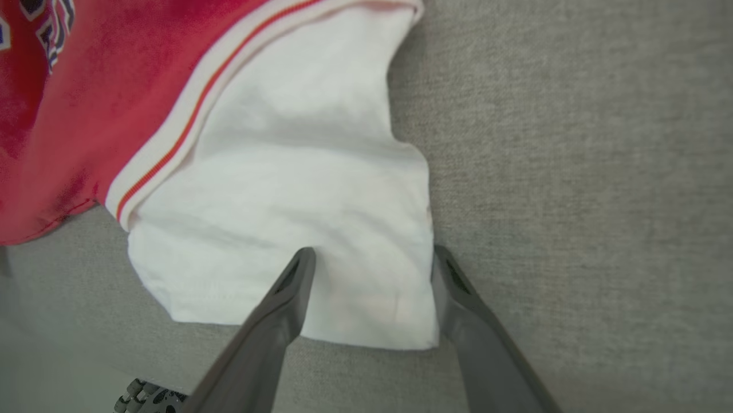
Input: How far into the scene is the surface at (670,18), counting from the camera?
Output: Around 66 millimetres.
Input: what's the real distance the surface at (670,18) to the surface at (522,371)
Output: Around 94 millimetres.
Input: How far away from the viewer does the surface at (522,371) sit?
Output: Around 58 millimetres.
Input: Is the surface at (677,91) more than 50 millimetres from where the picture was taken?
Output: Yep.
